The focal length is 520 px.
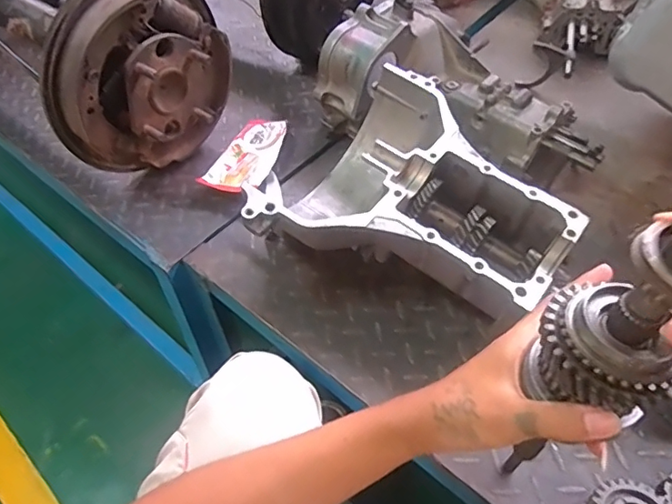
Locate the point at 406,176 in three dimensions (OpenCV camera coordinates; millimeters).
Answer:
(77, -86, 590)

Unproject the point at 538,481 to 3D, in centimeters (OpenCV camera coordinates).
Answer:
(18.0, 20.5, 48.9)

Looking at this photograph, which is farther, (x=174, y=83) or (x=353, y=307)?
(x=174, y=83)

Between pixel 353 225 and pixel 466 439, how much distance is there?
22.8cm

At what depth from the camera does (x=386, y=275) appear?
2.092ft

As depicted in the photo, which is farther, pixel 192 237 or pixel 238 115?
pixel 238 115

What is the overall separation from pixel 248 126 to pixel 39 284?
4.183 ft

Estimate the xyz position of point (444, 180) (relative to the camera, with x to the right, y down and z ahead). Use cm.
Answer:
(12.2, -8.2, 60.3)

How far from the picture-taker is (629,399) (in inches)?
11.60

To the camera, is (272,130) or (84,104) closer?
(84,104)

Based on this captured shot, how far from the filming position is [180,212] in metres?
0.708

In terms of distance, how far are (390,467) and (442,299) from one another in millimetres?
245

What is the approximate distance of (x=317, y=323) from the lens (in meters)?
0.584

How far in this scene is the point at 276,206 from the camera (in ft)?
1.710

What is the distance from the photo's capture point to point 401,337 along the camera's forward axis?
1.885 ft

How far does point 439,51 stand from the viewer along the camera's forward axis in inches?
29.20

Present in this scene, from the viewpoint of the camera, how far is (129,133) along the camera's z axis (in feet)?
2.214

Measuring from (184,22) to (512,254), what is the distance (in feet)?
1.622

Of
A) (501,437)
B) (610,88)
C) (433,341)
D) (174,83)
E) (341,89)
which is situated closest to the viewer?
(501,437)

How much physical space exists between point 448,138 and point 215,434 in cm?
40.2

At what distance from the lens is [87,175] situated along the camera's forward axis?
77.3cm

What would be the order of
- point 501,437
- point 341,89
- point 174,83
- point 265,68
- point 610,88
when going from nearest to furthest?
point 501,437 → point 174,83 → point 341,89 → point 610,88 → point 265,68

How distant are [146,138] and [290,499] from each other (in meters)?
0.499
